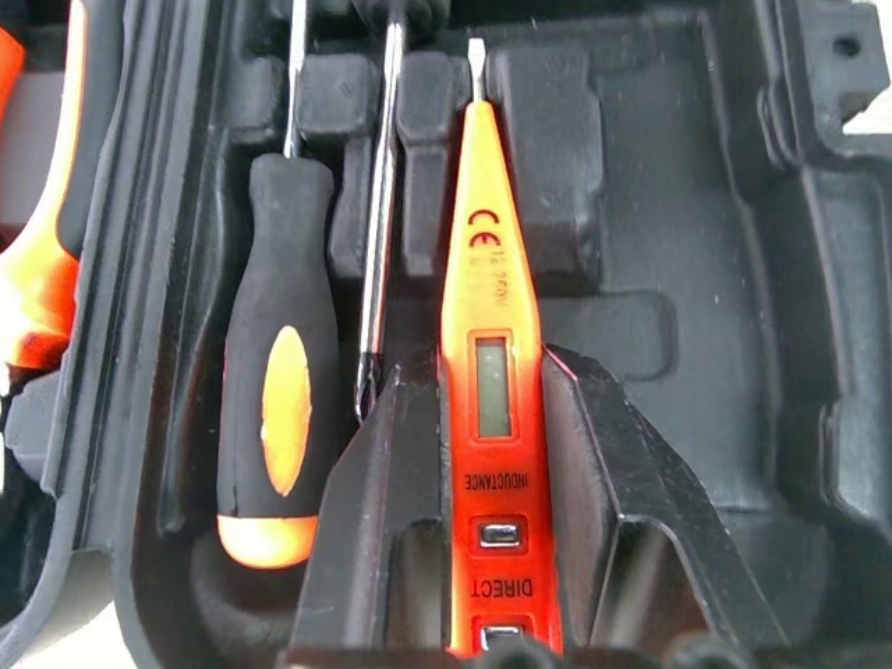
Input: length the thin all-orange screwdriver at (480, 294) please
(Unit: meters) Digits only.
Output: 0.100
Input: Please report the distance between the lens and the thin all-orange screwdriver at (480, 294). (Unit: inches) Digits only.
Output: 3.8
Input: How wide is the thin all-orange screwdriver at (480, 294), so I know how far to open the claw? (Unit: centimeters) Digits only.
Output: 1.7
